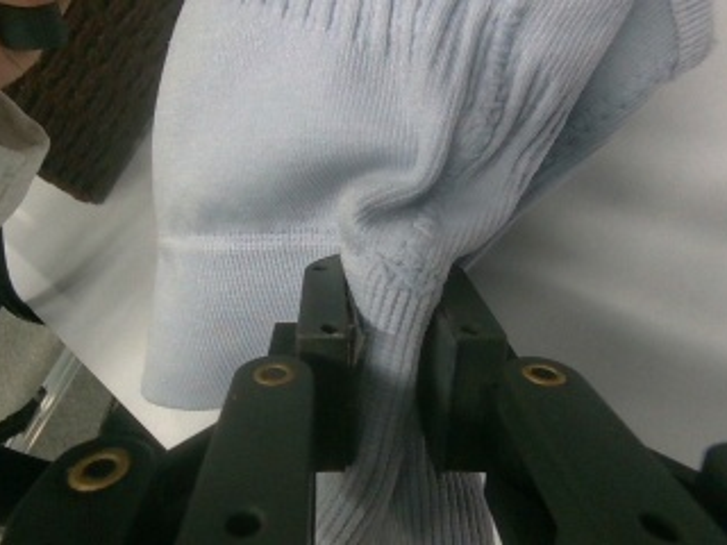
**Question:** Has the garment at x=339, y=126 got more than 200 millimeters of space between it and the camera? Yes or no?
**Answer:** No.

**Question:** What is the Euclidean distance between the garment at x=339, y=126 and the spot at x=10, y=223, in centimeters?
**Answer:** 39.7 centimeters.

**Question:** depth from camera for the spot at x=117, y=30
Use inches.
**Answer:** 11.3 inches.

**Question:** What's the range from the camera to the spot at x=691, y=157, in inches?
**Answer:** 6.7 inches.

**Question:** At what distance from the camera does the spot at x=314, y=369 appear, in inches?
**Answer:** 3.1 inches.

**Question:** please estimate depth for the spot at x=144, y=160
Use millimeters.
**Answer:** 316 millimeters.

